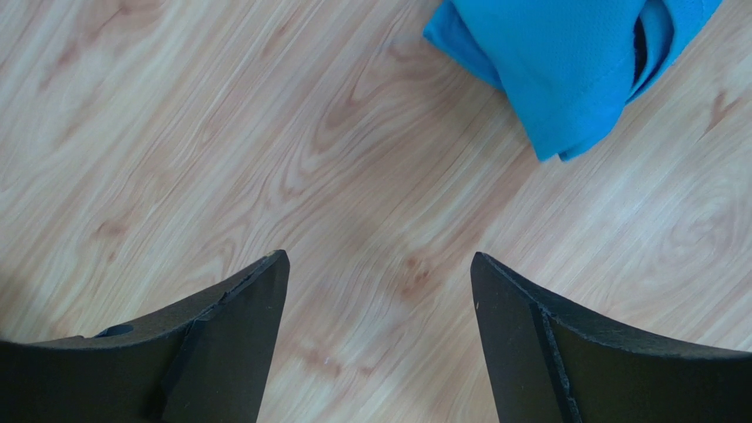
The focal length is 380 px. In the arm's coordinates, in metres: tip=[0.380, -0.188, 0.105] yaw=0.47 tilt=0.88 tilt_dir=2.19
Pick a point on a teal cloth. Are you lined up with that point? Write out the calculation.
Teal cloth: pixel (586, 56)
Going straight down, the gripper lands at: (407, 244)
Offset right in the image: about 0.089 m
Offset up in the image: about 0.094 m
Image right, in the arm's axes = (cos(yaw), sin(yaw)) = (cos(0.47), sin(0.47)) = (0.892, 0.453)
Image up, in the arm's axes = (-sin(yaw), cos(yaw)) = (-0.453, 0.892)
Move = offset right * image right + offset up * image up = 0.089 * (0.892, 0.453) + 0.094 * (-0.453, 0.892) = (0.037, 0.124) m
Target = tip + move = (0.380, -0.188) + (0.037, 0.124) = (0.417, -0.064) m
Length of the move = sqrt(0.037^2 + 0.124^2) = 0.129 m
Lined up (within 0.02 m)? 0.129 >= 0.02, so no
